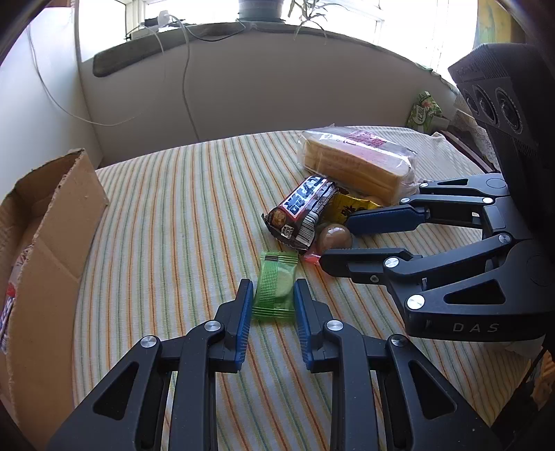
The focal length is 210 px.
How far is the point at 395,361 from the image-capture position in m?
0.05

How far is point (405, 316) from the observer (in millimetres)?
65

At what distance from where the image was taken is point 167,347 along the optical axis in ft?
0.21

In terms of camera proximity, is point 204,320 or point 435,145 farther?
point 435,145

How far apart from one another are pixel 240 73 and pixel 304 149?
1.404 feet

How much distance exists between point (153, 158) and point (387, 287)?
0.855 ft

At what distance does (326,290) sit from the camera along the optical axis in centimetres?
13.2

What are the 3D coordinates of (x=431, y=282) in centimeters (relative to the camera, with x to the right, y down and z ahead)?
(6.7, 2.2, 7.0)

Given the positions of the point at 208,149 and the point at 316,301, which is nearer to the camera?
the point at 316,301

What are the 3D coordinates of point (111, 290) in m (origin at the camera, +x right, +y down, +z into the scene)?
(-0.116, 0.043, 0.116)

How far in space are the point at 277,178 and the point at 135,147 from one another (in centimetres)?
53.7

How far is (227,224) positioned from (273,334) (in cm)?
8.7

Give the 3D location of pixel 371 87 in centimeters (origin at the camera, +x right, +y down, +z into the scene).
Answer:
(34.8, -50.8, 57.5)

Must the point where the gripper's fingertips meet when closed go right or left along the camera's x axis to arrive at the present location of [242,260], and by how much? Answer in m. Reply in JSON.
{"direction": "left", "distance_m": 0.021}

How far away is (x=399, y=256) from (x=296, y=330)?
0.07 meters

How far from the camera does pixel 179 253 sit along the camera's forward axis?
14.1 centimetres

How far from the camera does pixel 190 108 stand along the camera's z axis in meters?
0.47

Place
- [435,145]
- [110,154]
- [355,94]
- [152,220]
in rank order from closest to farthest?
1. [152,220]
2. [435,145]
3. [110,154]
4. [355,94]

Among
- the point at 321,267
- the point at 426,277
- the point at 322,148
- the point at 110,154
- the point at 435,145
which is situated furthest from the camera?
the point at 110,154

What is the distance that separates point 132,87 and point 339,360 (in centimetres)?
63.8

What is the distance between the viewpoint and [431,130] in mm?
655

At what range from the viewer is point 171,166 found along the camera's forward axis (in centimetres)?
20.4

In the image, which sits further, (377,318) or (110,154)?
(110,154)

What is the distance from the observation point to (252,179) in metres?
0.20

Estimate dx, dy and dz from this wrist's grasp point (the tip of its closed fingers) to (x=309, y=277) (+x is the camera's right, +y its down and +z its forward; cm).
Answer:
(2.4, -0.4, 0.6)

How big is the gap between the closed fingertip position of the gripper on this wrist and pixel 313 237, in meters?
0.04

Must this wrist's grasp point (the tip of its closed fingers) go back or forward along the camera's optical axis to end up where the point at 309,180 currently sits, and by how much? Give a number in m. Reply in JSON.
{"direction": "forward", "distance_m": 0.041}
